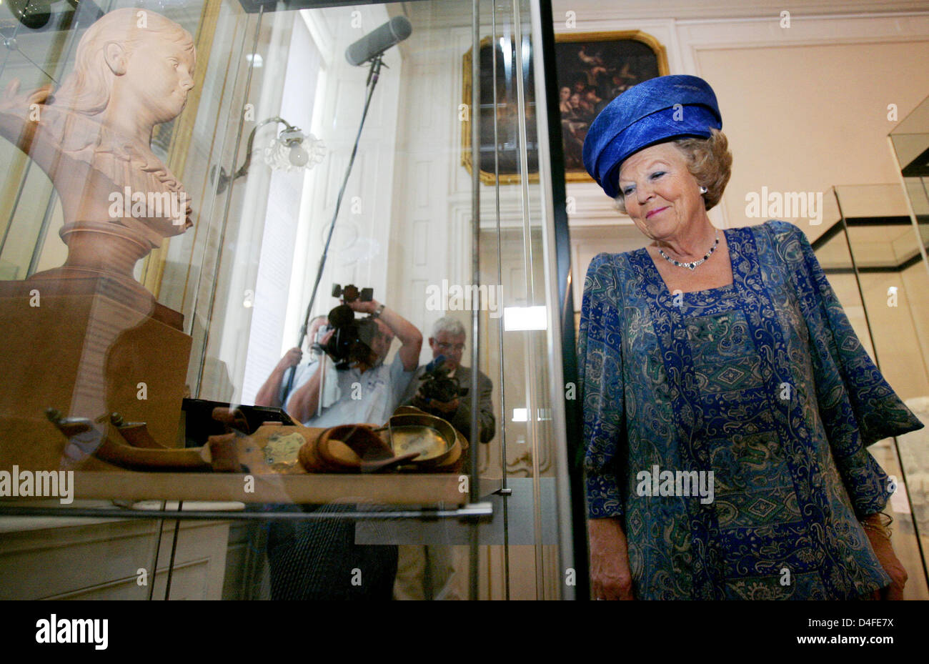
the elderly woman, width
(A) 55.1 cm
(B) 29.2 cm
(A) 55.1 cm

How big is the blue pillbox hat along its longest side?
(A) 17.9 cm
(B) 31.1 cm
(B) 31.1 cm

What's the distance to the pearl necklace from the camera position?
(A) 196.9 cm
(B) 65.9 cm
(C) 38.1 cm
(D) 113.9 cm
(D) 113.9 cm

